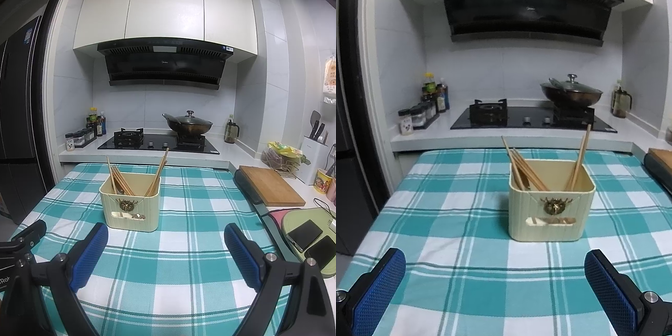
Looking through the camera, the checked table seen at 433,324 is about 0.25 m away.
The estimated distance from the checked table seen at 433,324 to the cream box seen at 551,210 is 0.28 m.
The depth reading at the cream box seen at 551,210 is 0.37 m.
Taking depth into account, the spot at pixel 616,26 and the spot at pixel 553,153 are 1.08 m apart.
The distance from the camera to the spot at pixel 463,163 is 0.73 m.
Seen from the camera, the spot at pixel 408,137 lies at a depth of 0.84 m.
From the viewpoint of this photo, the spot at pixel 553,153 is 0.79 m away.
